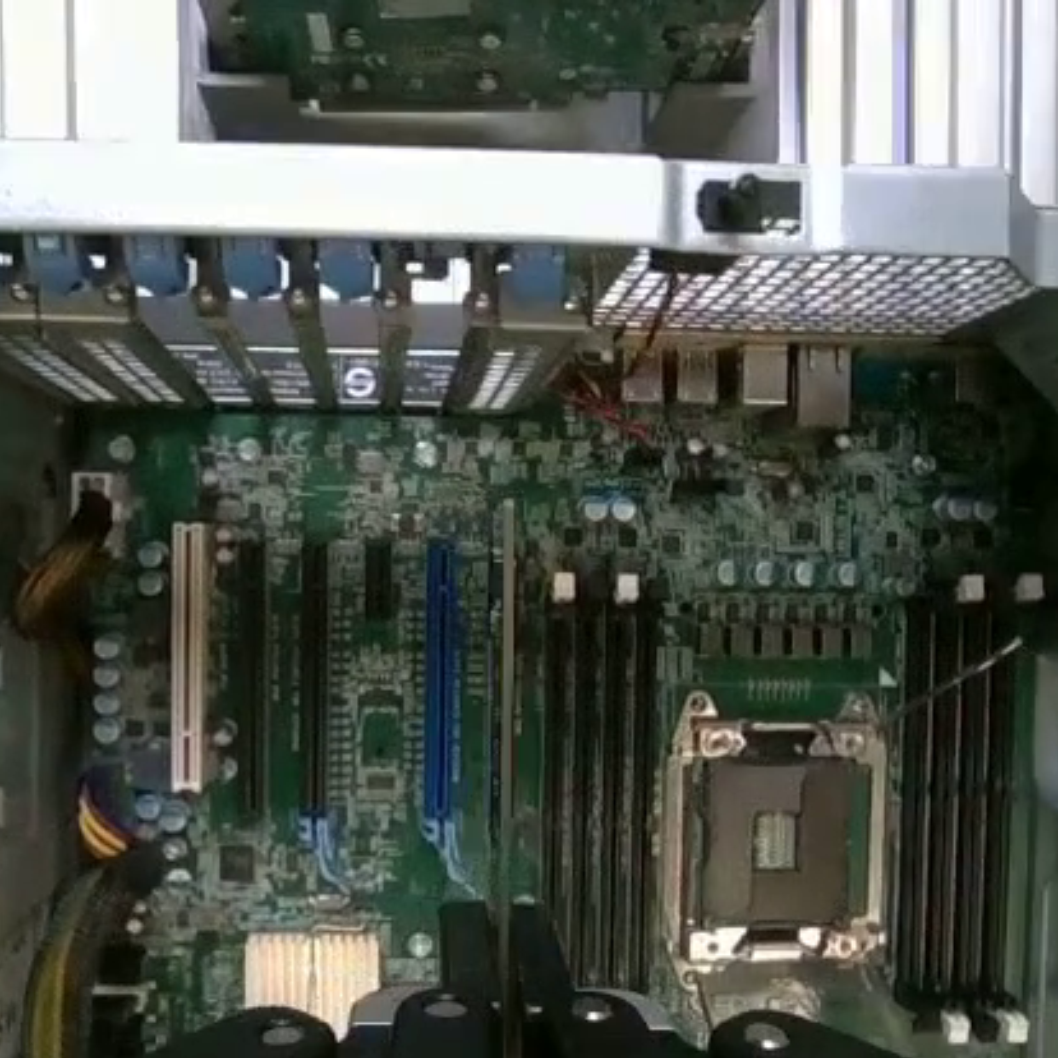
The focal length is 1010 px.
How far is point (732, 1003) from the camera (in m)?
0.339
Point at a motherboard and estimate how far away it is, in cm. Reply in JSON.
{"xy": [578, 658], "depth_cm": 33.4}
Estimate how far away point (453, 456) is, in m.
0.334
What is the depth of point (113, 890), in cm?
25.9
